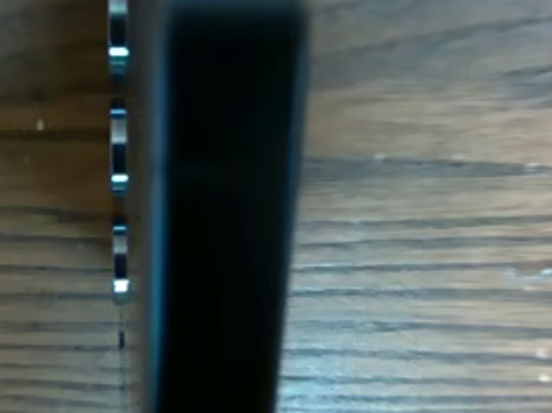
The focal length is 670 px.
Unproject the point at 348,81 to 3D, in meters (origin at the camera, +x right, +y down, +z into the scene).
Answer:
(0.011, -0.019, 0.108)

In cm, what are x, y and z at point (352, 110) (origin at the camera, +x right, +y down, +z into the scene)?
(1.1, -1.5, 11.0)

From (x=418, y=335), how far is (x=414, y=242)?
0.060 feet

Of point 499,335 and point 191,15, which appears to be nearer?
point 191,15

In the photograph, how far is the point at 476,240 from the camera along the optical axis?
0.392ft

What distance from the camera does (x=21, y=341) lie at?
119mm

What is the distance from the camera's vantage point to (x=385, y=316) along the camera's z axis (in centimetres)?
12.3

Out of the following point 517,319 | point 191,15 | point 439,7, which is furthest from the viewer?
point 517,319

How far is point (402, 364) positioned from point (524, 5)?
2.48 inches

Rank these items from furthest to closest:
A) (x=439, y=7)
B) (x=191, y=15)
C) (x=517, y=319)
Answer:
1. (x=517, y=319)
2. (x=439, y=7)
3. (x=191, y=15)

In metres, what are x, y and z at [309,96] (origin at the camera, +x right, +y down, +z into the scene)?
(0.005, -0.017, 0.108)

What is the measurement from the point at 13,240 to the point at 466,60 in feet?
0.259

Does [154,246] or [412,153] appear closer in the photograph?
[154,246]

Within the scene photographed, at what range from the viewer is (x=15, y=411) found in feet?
0.408

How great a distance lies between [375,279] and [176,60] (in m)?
0.083

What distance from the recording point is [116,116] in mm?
104

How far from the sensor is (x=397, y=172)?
0.374 feet

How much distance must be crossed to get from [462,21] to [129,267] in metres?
0.065

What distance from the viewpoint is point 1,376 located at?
12.1cm

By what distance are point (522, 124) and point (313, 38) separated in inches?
1.41

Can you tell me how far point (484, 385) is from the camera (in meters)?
0.130

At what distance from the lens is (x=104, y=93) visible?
0.343 feet
